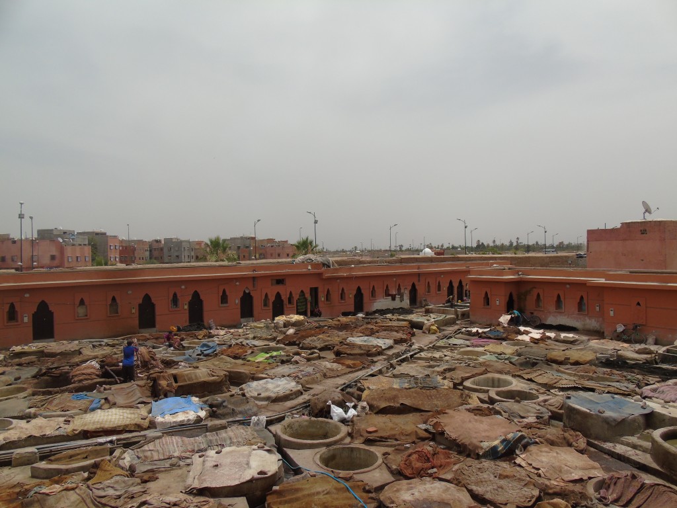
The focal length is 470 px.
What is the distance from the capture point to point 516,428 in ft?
32.7

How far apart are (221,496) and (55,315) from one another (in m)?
17.7

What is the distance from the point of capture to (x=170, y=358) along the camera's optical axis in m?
17.0

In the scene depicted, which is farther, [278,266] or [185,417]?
[278,266]

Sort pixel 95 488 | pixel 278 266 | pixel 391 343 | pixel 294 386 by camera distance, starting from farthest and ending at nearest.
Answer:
pixel 278 266 > pixel 391 343 > pixel 294 386 > pixel 95 488

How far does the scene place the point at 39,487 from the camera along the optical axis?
750 cm

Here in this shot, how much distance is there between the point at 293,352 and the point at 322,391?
18.9 ft

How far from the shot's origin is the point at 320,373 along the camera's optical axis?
1513 centimetres

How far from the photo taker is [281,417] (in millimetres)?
11523

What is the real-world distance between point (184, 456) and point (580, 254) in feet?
161

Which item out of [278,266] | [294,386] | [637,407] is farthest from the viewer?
[278,266]

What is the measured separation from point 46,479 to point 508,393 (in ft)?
35.0

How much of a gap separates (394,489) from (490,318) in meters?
18.6

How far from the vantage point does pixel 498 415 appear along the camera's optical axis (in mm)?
11039

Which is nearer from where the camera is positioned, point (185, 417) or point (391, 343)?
point (185, 417)

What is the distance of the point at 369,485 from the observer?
8023 millimetres

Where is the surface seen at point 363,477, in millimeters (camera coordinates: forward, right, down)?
(8367, 449, 3946)

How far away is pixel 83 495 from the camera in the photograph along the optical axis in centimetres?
718

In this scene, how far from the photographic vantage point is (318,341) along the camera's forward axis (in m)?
19.8

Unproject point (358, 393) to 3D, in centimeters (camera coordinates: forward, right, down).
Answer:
(1321, 54, 387)

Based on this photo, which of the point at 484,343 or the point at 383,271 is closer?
the point at 484,343

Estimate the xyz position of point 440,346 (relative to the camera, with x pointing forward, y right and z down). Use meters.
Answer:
(19.34, 4.16, 3.79)

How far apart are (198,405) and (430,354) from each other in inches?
366
